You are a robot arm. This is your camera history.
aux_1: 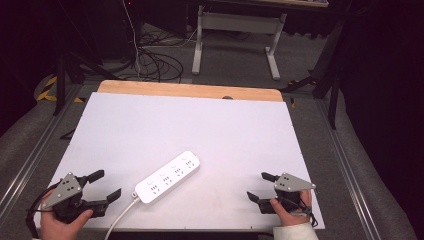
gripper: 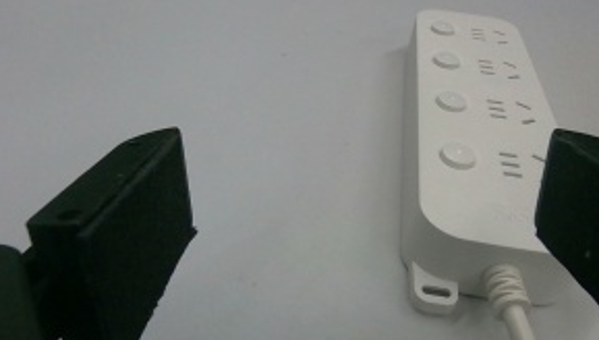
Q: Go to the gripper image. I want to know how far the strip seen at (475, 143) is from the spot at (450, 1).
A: 10.5 in
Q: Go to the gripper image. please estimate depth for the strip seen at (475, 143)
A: 7.6 in
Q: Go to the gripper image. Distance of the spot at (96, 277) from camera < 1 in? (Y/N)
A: N
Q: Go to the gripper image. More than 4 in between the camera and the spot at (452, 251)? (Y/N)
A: Y
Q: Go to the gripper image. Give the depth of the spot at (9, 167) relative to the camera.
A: 8.7 in
